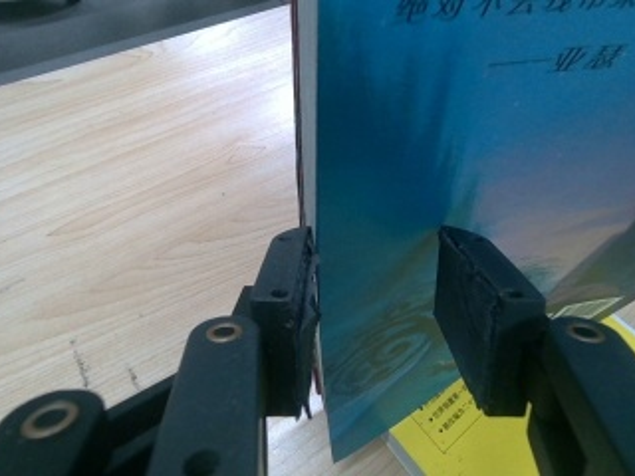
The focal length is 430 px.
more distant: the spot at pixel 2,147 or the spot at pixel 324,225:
the spot at pixel 2,147
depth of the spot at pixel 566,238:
15.9 centimeters
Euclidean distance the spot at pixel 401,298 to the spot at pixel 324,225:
5.1 centimeters
